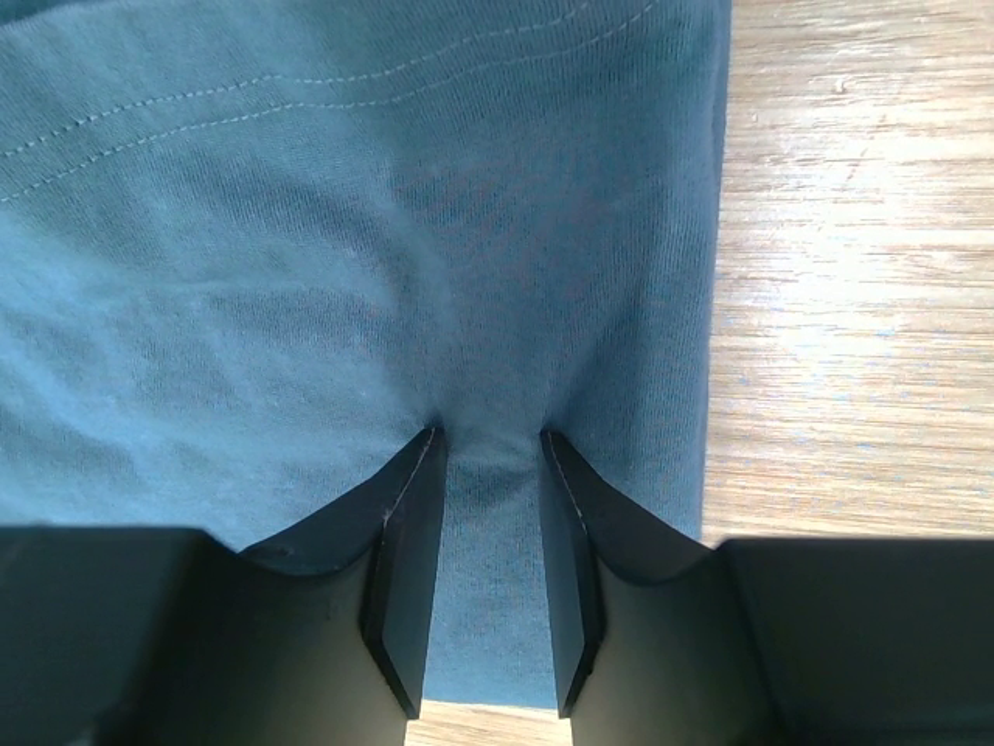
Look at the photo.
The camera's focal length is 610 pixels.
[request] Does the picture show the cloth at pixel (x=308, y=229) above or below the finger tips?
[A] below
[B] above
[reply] B
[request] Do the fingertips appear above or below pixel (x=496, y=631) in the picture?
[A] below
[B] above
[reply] B
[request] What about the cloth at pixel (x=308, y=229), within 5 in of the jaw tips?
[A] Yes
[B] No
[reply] A
